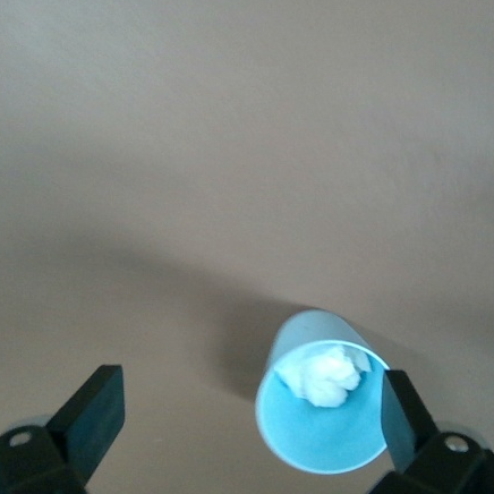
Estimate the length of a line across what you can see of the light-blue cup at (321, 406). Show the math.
True size ≈ 9.6 cm
Edge pixels: (319, 472), (324, 310)
Size in pixels = √((324 − 319)² + (472 − 310)²) = 162 px
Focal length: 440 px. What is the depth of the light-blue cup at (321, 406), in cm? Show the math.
Distance = focal length × true size ÷ size in pixels = 440 × 9.6 ÷ 162 = 26.1 cm
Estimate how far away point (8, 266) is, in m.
0.295
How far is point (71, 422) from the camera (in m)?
0.117
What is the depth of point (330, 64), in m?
0.282
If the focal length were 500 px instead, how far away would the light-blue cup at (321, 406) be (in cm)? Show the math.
Distance = focal length × true size ÷ size in pixels = 500 × 9.6 ÷ 162 = 29.6 cm
